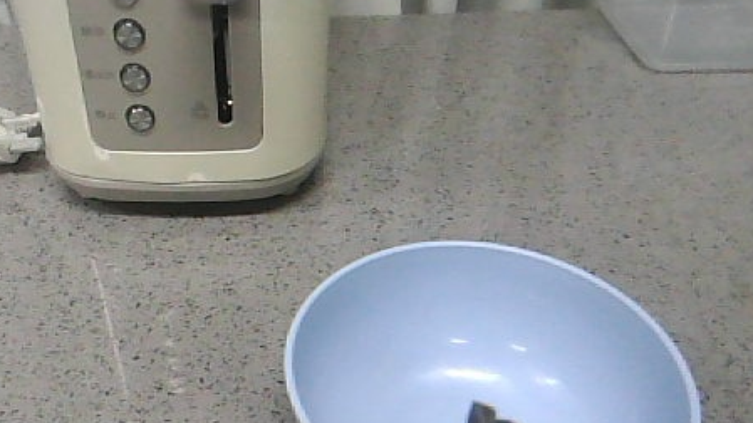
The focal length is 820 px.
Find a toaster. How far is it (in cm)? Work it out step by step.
Position in the image: (163, 52)
Edge pixels: (27, 61), (326, 61)
Size in pixels = 326 - 27 = 299 px
True size ≈ 13.8 cm
Distance = focal length · true size / size in pixels = 820 · 13.8 / 299 = 37.8 cm
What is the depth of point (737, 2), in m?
0.503
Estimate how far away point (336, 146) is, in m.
0.483
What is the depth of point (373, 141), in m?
0.487
